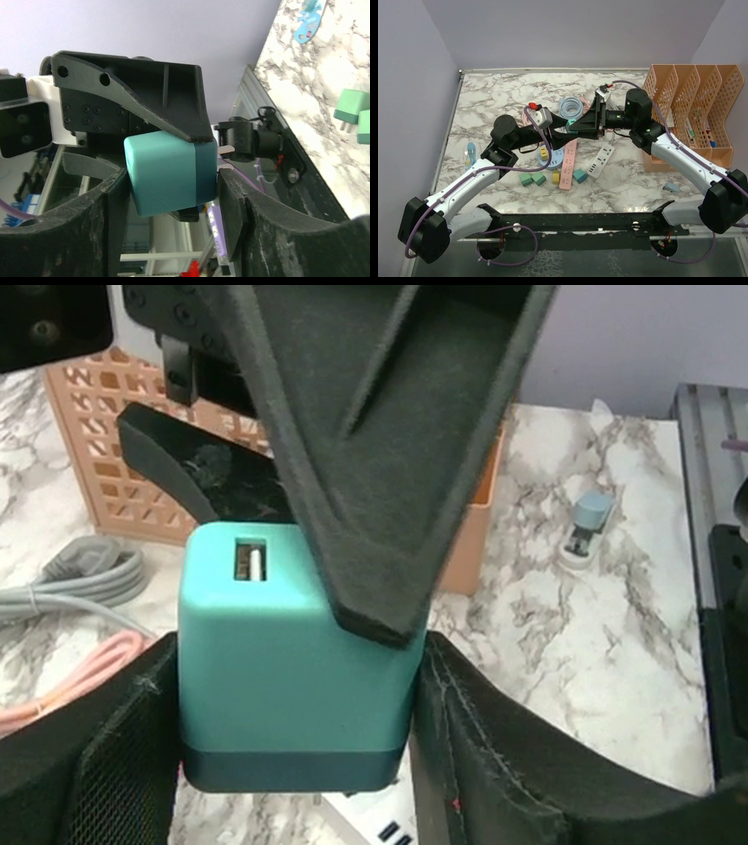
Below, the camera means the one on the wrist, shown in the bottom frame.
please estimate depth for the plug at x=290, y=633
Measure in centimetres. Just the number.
11.2

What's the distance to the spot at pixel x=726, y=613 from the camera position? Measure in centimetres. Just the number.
52.8

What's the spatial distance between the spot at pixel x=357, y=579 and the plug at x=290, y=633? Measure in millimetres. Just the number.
14

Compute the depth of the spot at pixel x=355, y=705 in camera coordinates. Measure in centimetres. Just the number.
12.0

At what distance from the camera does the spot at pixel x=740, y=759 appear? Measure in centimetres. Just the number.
45.8

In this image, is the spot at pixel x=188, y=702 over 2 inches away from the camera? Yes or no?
Yes.

